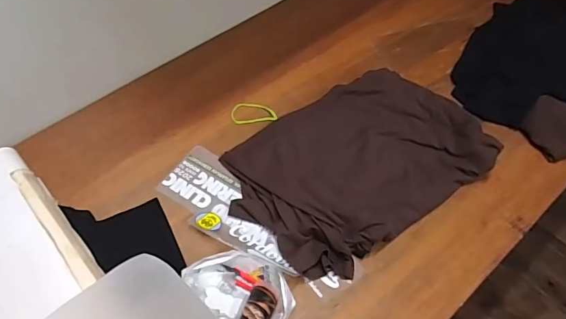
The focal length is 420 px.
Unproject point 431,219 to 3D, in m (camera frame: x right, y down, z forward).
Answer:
(0.304, 0.125, 0.901)

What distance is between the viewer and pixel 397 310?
2.556ft

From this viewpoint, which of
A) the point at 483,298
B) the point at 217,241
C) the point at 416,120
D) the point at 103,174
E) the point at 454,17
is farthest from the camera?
the point at 483,298

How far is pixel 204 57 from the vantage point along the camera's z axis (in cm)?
120.9

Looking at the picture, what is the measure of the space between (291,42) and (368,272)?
71.4cm

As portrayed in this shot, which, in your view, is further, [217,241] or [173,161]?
[173,161]

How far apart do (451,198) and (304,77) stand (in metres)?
0.47

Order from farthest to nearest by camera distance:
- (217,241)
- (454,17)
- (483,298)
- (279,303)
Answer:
(483,298) > (454,17) > (217,241) > (279,303)

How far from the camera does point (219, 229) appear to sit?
0.84 m

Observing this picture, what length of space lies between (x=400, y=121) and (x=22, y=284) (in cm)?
82.4

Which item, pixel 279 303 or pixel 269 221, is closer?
pixel 279 303

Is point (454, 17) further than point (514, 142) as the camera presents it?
Yes

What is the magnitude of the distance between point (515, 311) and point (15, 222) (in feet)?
5.49

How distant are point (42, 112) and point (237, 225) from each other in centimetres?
59.3

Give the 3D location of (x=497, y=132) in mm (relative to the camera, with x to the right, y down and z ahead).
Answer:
(489, -59, 1029)

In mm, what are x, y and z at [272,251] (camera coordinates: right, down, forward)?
(-23, 180, 816)

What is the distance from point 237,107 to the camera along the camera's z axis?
1.05 meters

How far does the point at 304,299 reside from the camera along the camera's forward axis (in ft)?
2.55

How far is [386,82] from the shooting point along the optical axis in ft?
3.53

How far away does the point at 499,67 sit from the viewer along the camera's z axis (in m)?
1.11

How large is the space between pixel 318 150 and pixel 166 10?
2.003 ft

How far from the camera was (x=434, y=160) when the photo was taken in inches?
37.81

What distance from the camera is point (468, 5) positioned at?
52.90 inches
